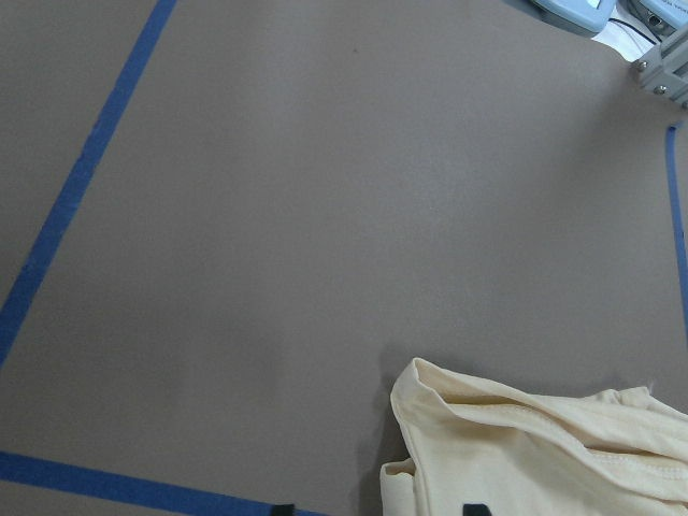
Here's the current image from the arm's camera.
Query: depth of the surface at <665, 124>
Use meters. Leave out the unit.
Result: 0.429
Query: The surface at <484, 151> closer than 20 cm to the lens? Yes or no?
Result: No.
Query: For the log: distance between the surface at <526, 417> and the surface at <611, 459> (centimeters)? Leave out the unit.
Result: 6.1
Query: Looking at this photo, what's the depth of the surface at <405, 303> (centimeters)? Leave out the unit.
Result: 28.2
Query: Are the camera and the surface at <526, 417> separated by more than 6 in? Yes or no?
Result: Yes.
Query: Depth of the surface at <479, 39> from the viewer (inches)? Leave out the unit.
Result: 15.3
